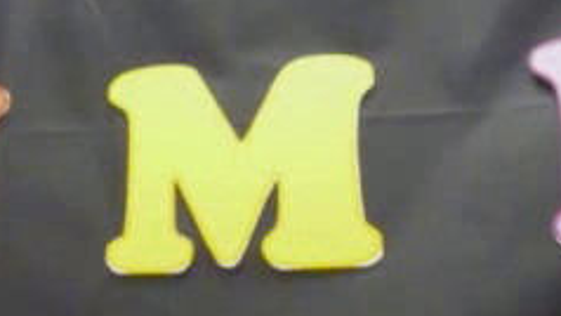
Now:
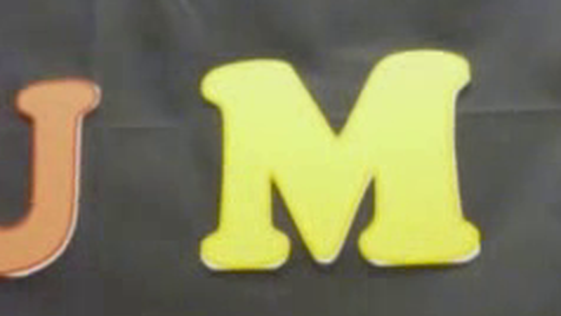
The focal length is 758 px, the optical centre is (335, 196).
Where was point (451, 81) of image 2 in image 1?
[355, 85]
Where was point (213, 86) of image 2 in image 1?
[120, 91]
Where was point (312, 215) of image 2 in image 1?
[215, 220]
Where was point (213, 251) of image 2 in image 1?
[118, 255]
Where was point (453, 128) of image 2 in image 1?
[357, 132]
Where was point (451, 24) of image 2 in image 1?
[356, 29]
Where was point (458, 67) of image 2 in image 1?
[362, 71]
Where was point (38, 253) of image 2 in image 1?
out of view
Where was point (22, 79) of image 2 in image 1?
out of view
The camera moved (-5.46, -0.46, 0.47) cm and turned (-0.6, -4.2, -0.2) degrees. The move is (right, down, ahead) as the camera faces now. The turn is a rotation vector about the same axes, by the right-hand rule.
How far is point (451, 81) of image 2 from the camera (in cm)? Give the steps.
In image 1: (355, 85)
Lens distortion: too large to triangulate
Depth ≈ 97.2 cm
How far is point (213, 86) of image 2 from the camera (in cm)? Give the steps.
In image 1: (120, 91)
Lens distortion: too large to triangulate
Depth ≈ 102.0 cm
